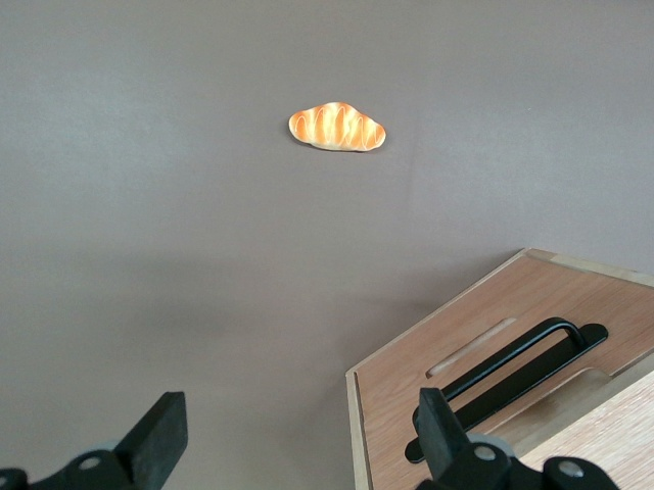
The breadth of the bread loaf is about 6.3 centimeters.
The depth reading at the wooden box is 29.2 centimeters.
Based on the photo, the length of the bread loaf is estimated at 12.7 centimeters.
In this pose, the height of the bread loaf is 3.4 centimeters.
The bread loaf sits 53.2 centimeters from the camera.
